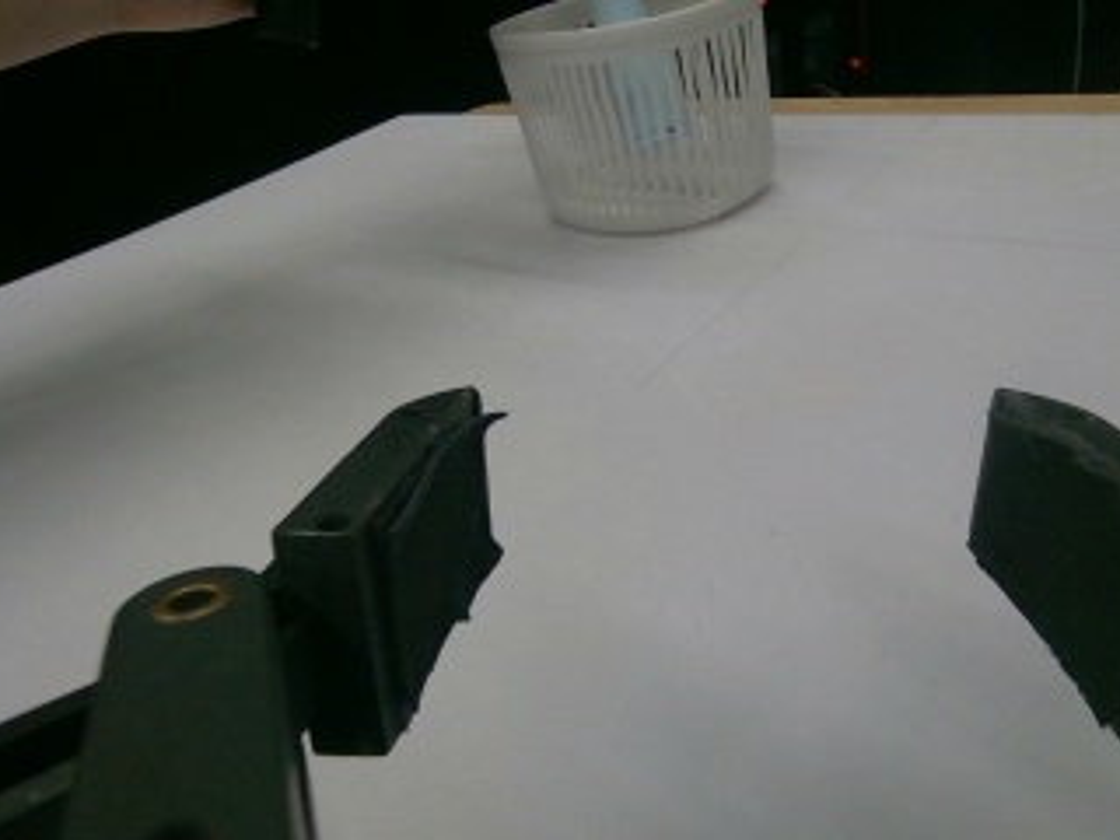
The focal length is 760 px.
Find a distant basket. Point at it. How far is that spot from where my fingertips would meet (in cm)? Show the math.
Where the fingertips would meet: pixel (730, 464), depth ≈ 11.2 cm
Distant basket: pixel (649, 120), depth ≈ 32.8 cm
Ahead = object depth − fingertip depth = 32.8 − 11.2 = 21.6 cm
Right of the fingertips ≈ -1.8 cm
Down from the fingertips ≈ -13.6 cm
Total distance = √(ahead² + right² + down²) = √(21.6² + (-1.8)² + (-13.6)²) = 25.6 cm
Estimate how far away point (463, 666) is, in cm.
17.9
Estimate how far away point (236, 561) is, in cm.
22.8
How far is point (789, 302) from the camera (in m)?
0.288
